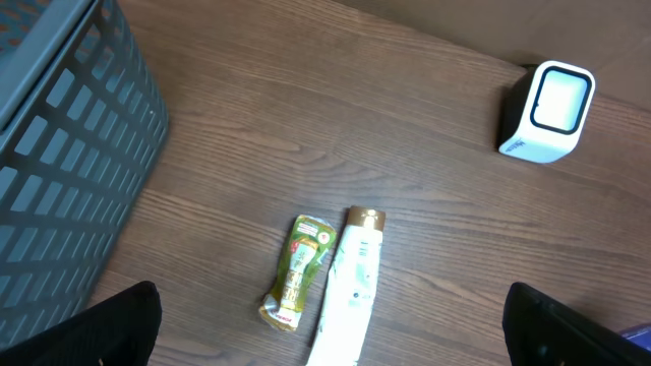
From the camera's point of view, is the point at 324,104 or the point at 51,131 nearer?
the point at 51,131

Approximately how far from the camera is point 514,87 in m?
0.508

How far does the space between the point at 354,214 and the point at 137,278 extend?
0.284m

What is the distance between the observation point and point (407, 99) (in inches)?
20.07

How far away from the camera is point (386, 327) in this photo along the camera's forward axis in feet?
1.422

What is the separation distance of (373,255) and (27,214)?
0.331m

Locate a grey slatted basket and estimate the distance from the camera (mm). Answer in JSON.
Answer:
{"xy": [61, 153], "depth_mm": 241}

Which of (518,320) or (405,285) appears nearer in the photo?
(518,320)

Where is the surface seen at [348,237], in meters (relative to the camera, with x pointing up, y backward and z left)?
(-0.067, -0.417, -0.027)

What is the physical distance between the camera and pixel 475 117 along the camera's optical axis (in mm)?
517

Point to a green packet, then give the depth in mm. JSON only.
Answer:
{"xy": [298, 269], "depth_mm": 383}

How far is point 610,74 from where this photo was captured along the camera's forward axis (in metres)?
0.517

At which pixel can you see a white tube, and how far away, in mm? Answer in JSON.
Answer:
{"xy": [347, 295], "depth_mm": 405}

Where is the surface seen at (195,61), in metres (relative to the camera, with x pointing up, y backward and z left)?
(0.180, -0.482, 0.192)

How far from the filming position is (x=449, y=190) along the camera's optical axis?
0.485 m

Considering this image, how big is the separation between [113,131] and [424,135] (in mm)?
398

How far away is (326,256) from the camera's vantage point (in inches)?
17.40

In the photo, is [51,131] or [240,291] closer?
[51,131]

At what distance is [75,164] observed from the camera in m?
0.261

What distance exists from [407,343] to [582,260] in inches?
11.65
